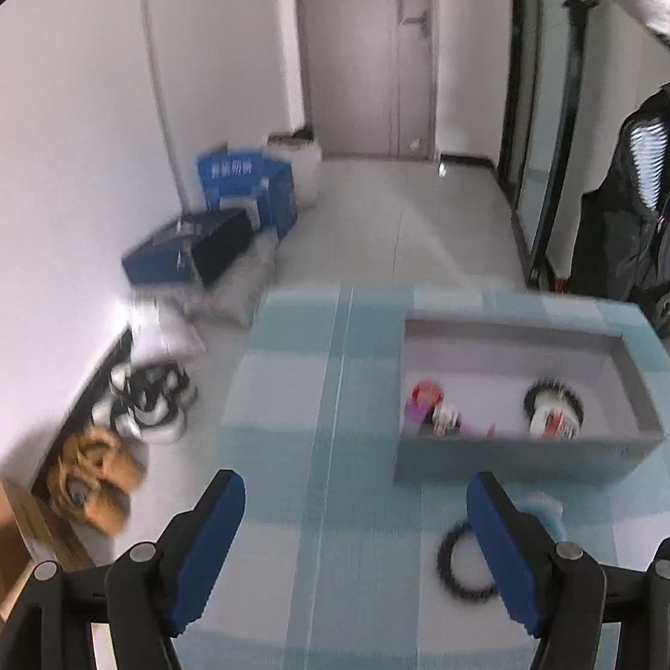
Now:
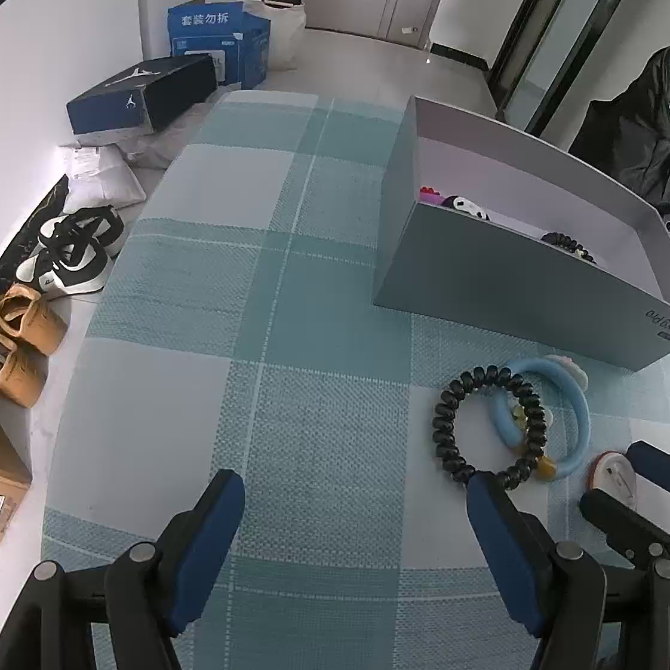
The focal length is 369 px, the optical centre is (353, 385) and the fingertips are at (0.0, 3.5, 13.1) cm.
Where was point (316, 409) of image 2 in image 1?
[358, 555]
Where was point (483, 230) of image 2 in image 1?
[454, 444]
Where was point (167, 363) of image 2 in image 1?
[258, 534]
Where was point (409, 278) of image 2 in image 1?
[412, 468]
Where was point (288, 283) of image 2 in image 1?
[334, 471]
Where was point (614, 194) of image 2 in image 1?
[580, 338]
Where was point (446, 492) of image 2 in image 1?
[448, 602]
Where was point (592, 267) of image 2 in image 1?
[552, 434]
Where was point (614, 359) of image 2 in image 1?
[592, 481]
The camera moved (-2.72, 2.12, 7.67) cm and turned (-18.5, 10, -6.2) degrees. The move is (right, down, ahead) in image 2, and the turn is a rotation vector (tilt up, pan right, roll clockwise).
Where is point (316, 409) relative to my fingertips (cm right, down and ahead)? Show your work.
Same point in image 1: (358, 555)
Lens distortion: small
With the camera's turn undone = (358, 555) rotated by (18.5, -10, 6.2) degrees = (284, 423)
Parallax in x = 284 - 316 = -32 px
Pixels from centre = 284 - 353 = -69 px
Depth = (focal length * move right - pixels from centre * move ahead) / parallax = (369 * (-2.72) - (-69) * 7.67) / (-32) = (-1003.68 - (-529.23)) / (-32) = -474.45 / (-32) = 14.8 cm
Right of the camera = (x - centre x) * depth / focal length = (316 - 353) * 14.8 / 369 = -1.5 cm
Down from the camera = (y - centre y) * depth / focal length = (409 - 385) * 14.8 / 369 = 1.0 cm
From the fingertips = (right, down, depth) - fingertips = (-1.5, 1.0, 14.8) - (0.0, 3.5, 13.1) = (-1.5, -2.5, 1.7) cm
If I closed now, would that point be between the fingertips? no
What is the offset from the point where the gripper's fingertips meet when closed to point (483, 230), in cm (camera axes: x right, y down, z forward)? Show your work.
Same point in image 1: (454, 444)
Lens distortion: too large to triangulate
Depth by eye: about 11.2 cm
Right of the camera: about 4.4 cm
Down from the camera: about -5.3 cm
From the fingertips = (right, down, depth) - fingertips = (4.4, -5.3, 11.2) - (0.0, 3.5, 13.1) = (4.4, -8.8, -1.9) cm
If I closed now, would that point be between the fingertips? no
